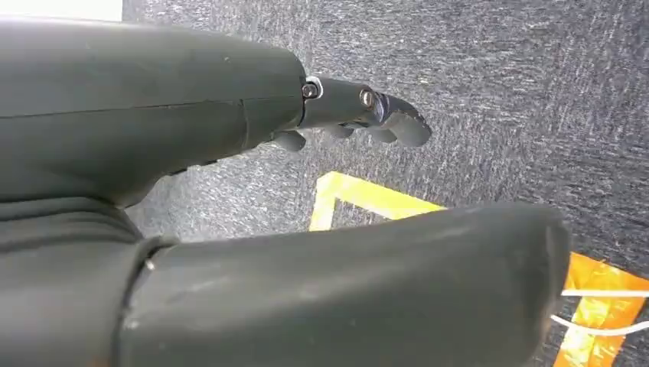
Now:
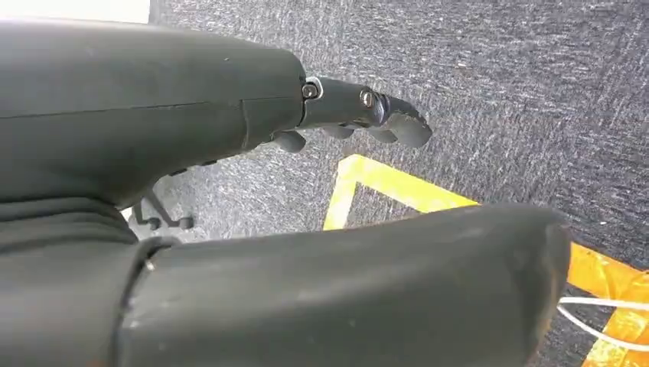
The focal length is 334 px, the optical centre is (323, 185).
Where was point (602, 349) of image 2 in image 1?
[573, 337]
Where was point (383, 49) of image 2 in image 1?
[351, 70]
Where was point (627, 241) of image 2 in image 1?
[584, 234]
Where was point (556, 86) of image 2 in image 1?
[508, 97]
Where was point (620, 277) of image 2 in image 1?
[581, 268]
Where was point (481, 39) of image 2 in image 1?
[439, 57]
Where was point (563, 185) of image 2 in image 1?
[524, 187]
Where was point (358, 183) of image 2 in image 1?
[337, 198]
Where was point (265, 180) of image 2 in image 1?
[246, 203]
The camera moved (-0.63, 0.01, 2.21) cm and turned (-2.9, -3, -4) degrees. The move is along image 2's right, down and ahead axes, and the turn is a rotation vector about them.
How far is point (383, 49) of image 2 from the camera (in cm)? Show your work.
Match in image 1: (351, 70)
Lens distortion: small
Corrected for the turn = (351, 70) rotated by (2.9, 3, 4) degrees = (378, 53)
Disparity in x = 378 - 383 = -5 px, too small to triangulate
Depth: about 64.6 cm
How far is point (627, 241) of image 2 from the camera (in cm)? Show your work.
Match in image 1: (584, 234)
Lens distortion: small
Corrected for the turn = (584, 234) rotated by (2.9, 3, 4) degrees = (608, 238)
Disparity in x = 608 - 627 = -19 px
Pixels from centre = 608 - 323 = 285 px
Depth = (focal length * move right - pixels from centre * move ahead) / disparity = (334 * (-0.63) - 285 * 2.21) / (-19) = (-210.42 - 629.85) / (-19) = -840.27 / (-19) = 44.2 cm
